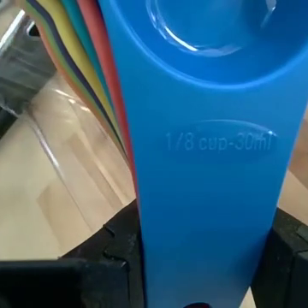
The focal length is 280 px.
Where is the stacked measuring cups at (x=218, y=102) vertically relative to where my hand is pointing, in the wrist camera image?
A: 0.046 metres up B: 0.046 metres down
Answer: A
